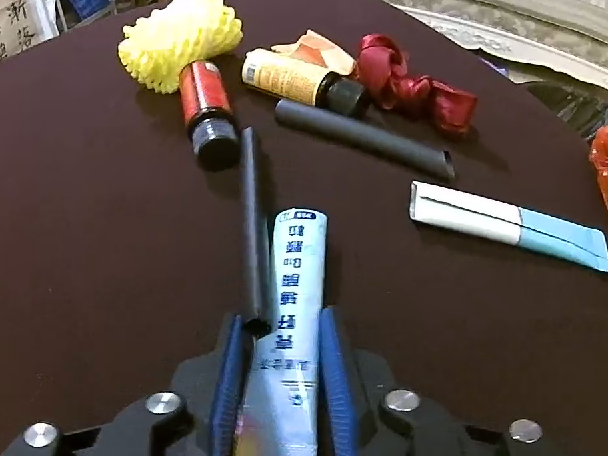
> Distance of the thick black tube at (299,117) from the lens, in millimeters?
194
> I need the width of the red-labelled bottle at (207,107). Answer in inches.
0.9
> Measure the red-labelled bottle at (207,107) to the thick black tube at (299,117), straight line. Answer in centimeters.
4.5
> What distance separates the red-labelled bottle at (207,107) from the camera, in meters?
0.180
